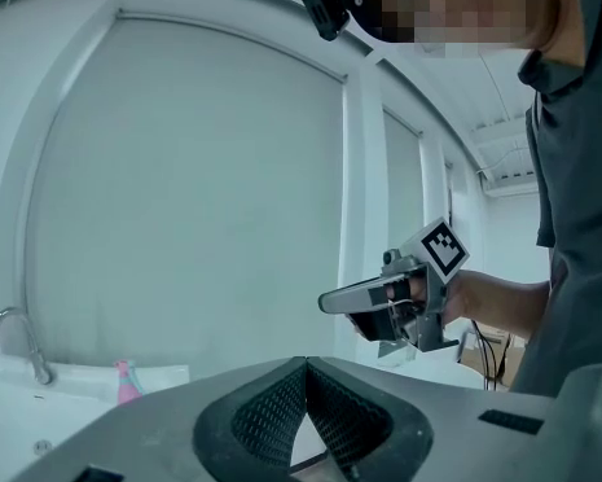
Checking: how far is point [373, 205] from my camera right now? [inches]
I'd estimate 40.9 in.
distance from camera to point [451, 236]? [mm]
Depth: 217 mm.
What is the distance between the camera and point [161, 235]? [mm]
About 688 mm from the camera.
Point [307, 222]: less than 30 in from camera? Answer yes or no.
no
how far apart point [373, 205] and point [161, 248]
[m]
That's roughly 1.040 m.
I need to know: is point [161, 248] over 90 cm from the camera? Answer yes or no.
no
